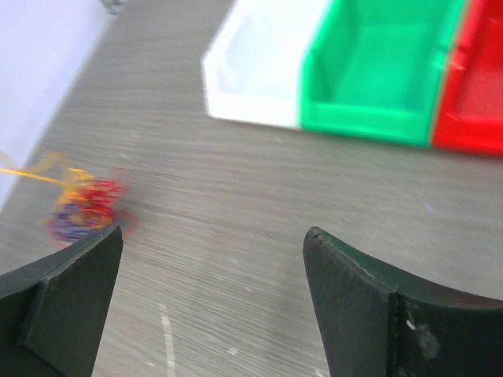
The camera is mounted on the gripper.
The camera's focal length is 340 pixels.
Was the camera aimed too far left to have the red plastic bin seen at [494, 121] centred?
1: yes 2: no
1

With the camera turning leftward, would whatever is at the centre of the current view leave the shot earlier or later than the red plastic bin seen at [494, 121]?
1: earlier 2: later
2

